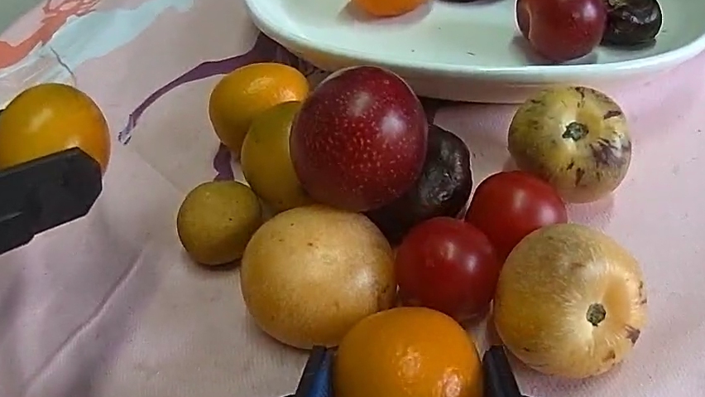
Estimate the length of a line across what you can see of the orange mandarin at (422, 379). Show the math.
Physical span ≈ 3.3 cm
Endpoints: (336, 392), (481, 371)
Span in pixels = √((481 - 336)² + (392 - 371)²) = 147 px
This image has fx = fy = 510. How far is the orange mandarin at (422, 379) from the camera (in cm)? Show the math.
Depth = focal length · physical span / span in pixels = 510 · 3.3 / 147 = 11.4 cm
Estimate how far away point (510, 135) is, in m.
0.160
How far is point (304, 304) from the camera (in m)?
0.127
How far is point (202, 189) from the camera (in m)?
0.156
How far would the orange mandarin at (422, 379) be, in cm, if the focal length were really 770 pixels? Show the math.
Depth = focal length · physical span / span in pixels = 770 · 3.3 / 147 = 17.3 cm
